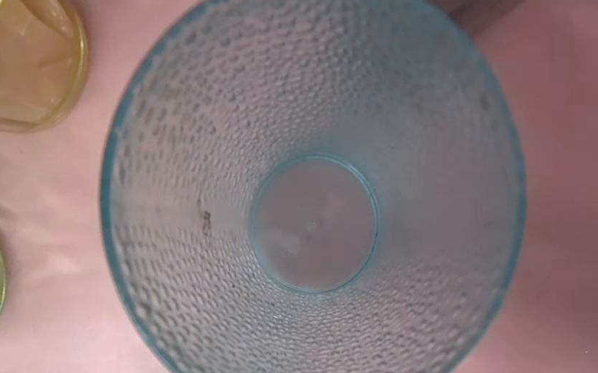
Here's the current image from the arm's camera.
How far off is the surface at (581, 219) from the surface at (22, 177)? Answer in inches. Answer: 9.2 inches
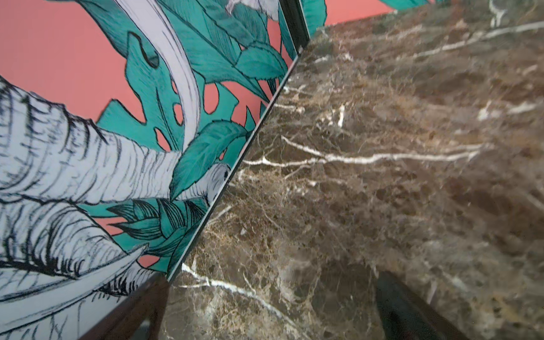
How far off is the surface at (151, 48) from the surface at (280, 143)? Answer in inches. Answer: 8.2 inches
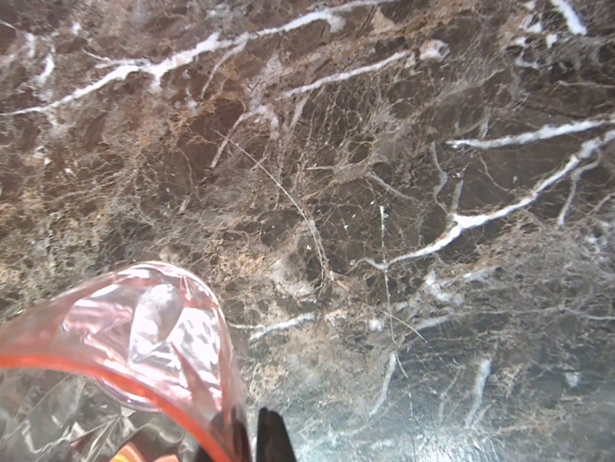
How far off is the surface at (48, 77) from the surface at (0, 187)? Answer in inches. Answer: 3.8 inches
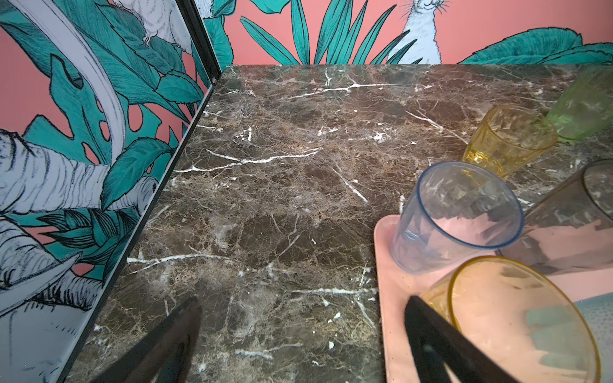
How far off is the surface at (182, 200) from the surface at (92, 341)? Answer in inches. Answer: 8.0 inches
